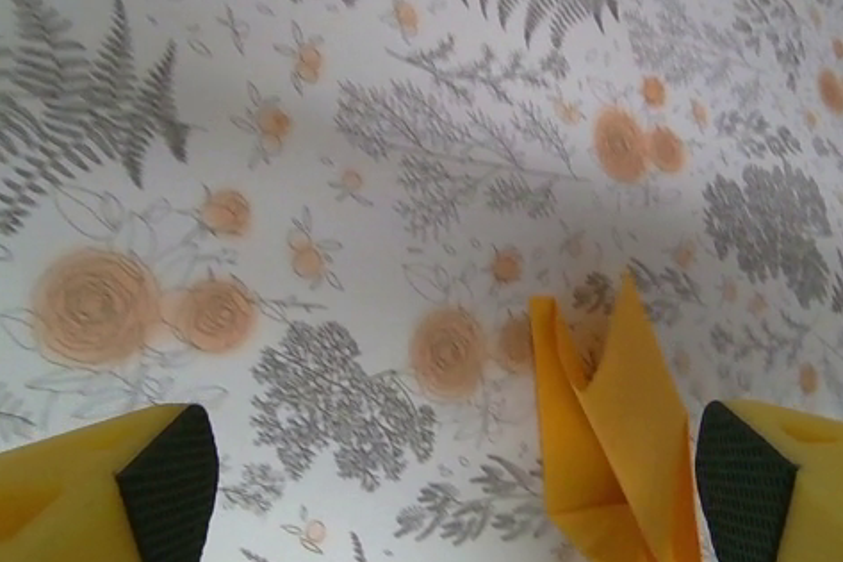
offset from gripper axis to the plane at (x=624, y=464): right by 0.082 m, down by 0.187 m
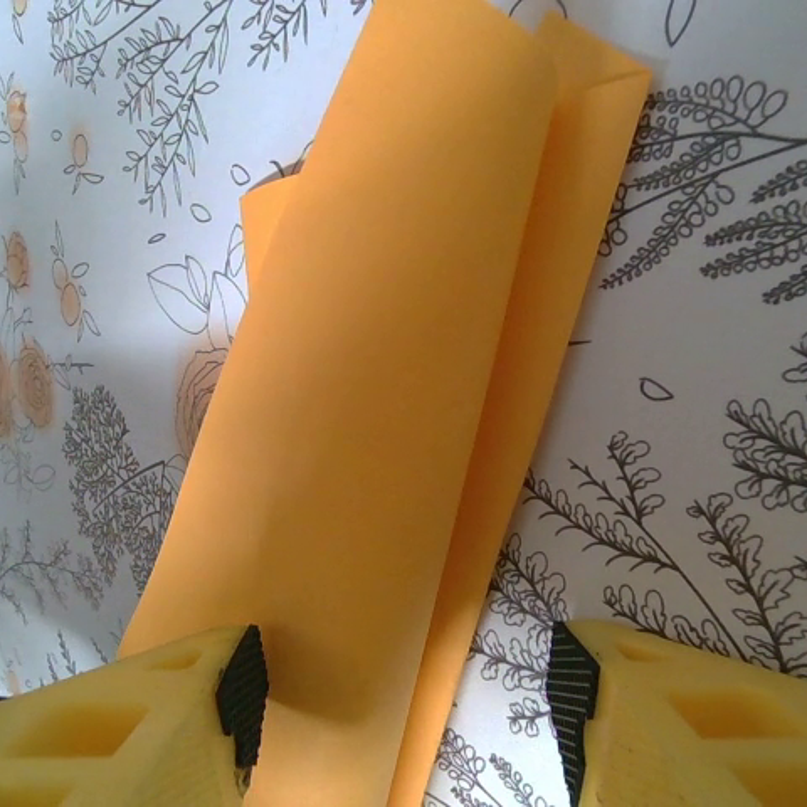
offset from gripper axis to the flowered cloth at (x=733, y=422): right by 0.037 m, up by 0.038 m
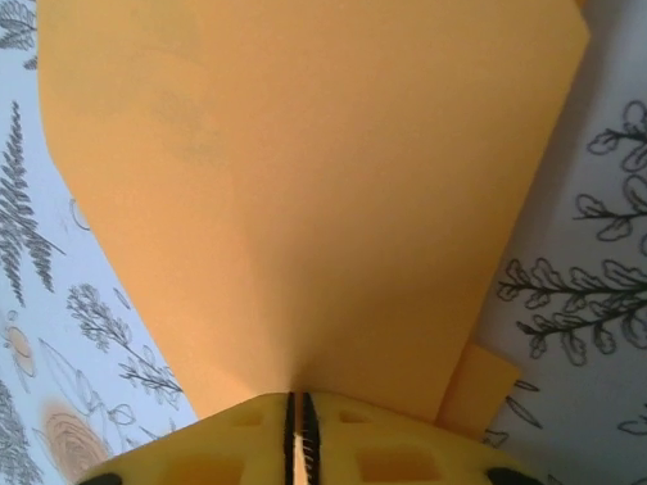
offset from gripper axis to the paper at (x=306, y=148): right by 0.000 m, up by 0.050 m
